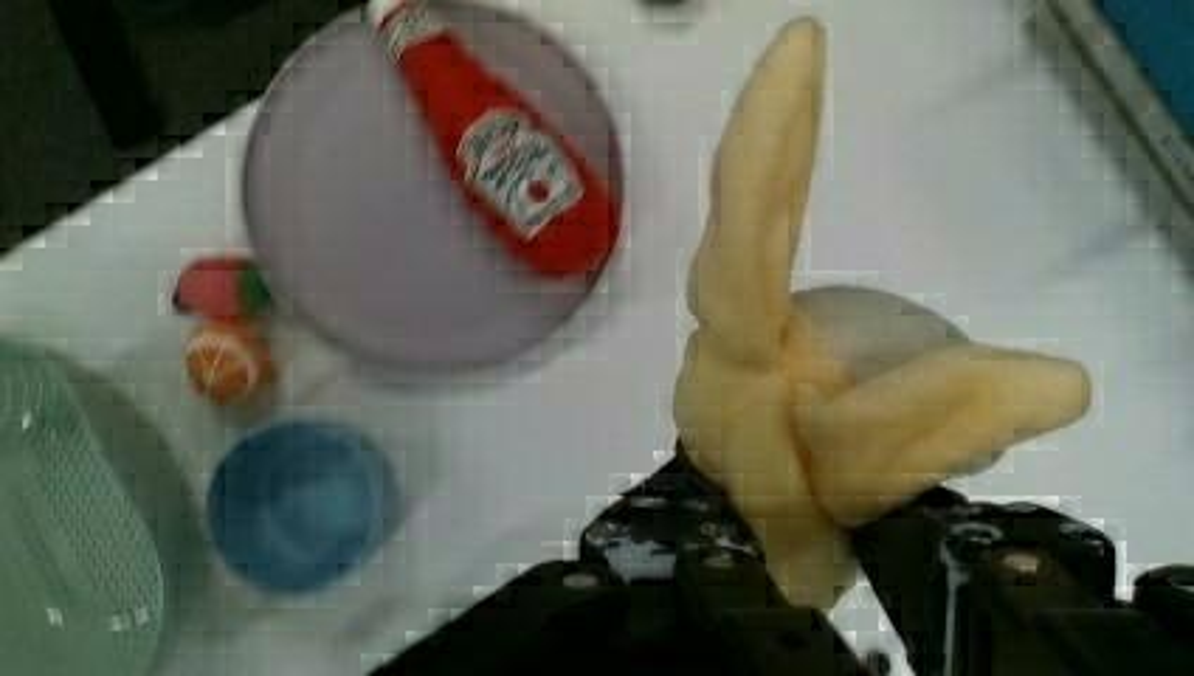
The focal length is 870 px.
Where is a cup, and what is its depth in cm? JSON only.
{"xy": [299, 502], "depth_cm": 53.8}
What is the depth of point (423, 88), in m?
0.518
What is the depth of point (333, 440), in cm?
53.4
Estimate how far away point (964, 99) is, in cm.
55.3
